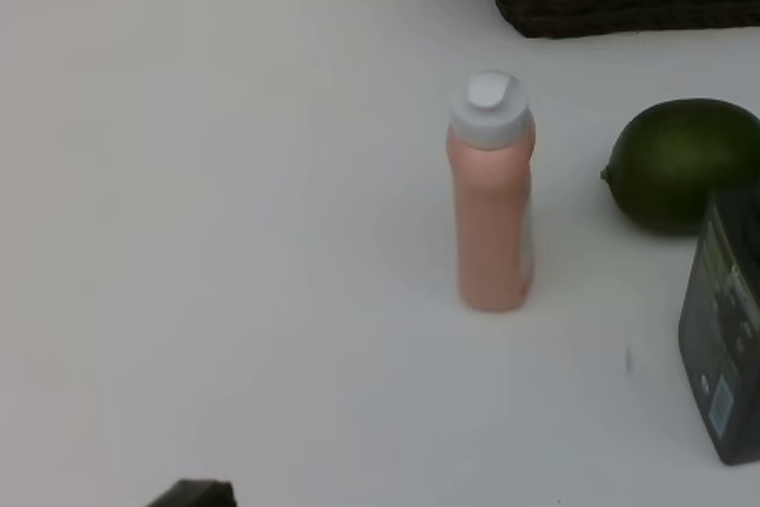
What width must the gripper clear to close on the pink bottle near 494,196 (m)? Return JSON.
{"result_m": 0.030}
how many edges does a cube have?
12 edges
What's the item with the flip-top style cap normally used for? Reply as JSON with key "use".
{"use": "holding and dispensing a liquid"}
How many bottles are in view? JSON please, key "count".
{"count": 1}
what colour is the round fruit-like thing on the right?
dark green
